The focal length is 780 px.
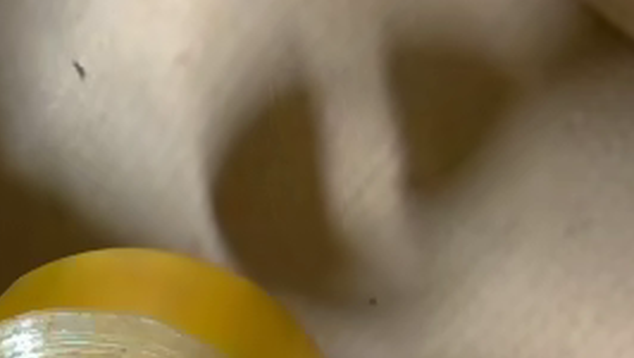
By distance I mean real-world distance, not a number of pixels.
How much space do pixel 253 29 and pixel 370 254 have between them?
0.048 metres

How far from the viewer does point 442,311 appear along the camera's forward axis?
0.502ft

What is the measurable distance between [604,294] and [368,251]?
45mm

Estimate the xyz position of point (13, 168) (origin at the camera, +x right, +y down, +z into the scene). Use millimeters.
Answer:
(-61, -2, 150)

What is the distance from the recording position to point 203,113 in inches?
5.65

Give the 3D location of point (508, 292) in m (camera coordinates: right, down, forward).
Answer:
(0.036, 0.022, 0.151)

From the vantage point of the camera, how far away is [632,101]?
0.137 meters

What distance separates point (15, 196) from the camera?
0.152 metres

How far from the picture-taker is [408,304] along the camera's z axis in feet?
0.503

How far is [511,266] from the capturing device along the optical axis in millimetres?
149

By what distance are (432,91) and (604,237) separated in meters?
0.042

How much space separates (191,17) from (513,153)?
0.205ft

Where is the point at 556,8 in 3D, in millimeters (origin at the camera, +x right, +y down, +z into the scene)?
(40, -29, 133)

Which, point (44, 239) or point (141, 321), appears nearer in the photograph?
point (141, 321)

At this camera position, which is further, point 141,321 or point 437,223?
point 437,223

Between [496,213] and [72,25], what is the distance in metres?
0.085

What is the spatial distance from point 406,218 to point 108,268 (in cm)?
7.2

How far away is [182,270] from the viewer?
0.091 metres

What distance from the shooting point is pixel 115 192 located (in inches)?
5.91

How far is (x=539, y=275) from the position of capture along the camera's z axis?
14.9cm

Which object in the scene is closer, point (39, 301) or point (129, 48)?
point (39, 301)
